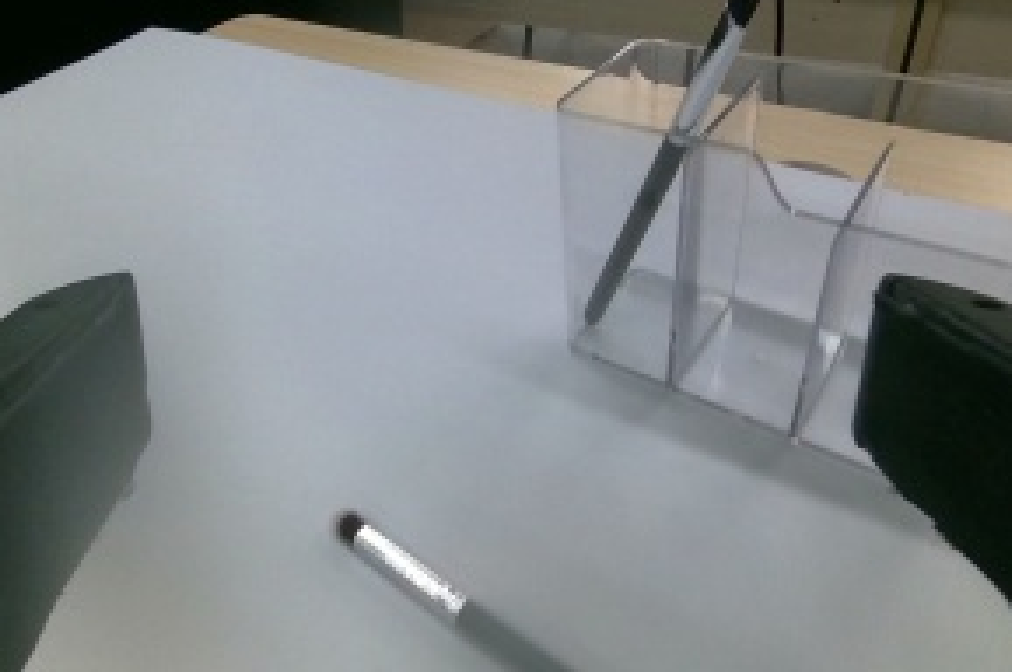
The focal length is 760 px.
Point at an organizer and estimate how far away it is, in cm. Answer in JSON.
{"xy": [726, 323], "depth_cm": 23.2}
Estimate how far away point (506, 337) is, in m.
0.298
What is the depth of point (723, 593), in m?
0.206
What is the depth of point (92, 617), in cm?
22.4
